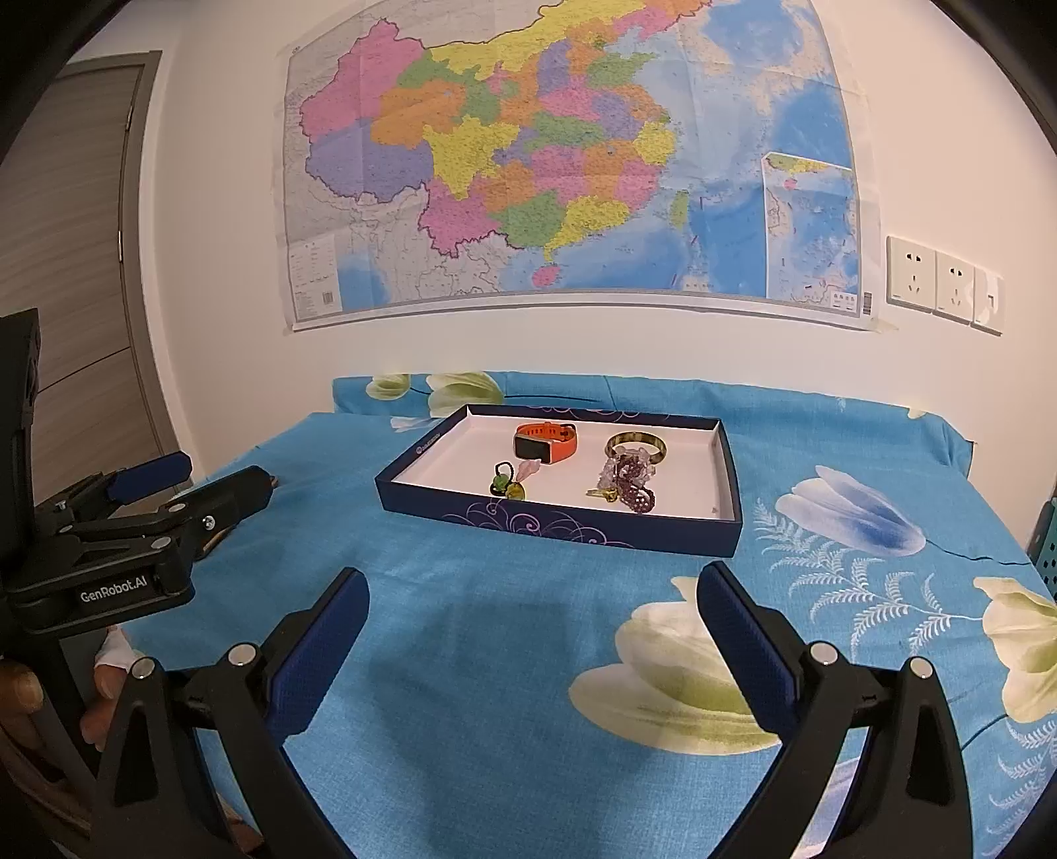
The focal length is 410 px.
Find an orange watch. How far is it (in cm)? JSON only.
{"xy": [548, 443], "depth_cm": 39.1}
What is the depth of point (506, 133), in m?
0.401
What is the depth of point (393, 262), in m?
0.539
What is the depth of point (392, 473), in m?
0.359
